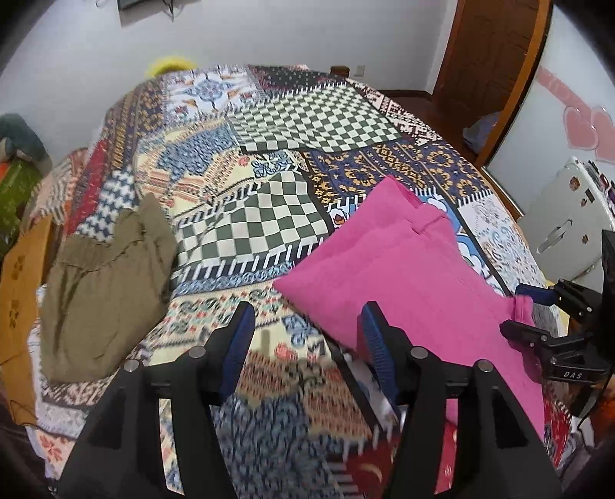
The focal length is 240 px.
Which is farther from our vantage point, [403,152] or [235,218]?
[403,152]

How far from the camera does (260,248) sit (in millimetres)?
209

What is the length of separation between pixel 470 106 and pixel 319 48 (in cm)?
130.6

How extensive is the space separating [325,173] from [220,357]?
241 mm

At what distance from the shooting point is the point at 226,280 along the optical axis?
185 millimetres

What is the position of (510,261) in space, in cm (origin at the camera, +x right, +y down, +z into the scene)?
(26.1, 1.8, 22.4)

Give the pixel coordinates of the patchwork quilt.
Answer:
(277, 127)

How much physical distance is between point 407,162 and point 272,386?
0.328 meters

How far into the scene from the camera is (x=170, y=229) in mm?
245

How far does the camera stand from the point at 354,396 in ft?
0.439

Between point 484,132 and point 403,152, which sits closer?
point 403,152

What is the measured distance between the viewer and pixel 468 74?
1.189m

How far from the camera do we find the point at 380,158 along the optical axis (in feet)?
1.078

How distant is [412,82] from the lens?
160.3 centimetres

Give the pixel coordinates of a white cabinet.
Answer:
(569,227)

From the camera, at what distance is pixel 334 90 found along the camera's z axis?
40.7 cm

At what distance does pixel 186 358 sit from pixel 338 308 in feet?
0.355

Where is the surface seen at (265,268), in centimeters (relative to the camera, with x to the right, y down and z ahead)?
(-3.7, 1.8, 20.1)

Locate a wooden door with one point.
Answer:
[488, 58]

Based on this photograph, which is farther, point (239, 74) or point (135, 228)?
point (239, 74)
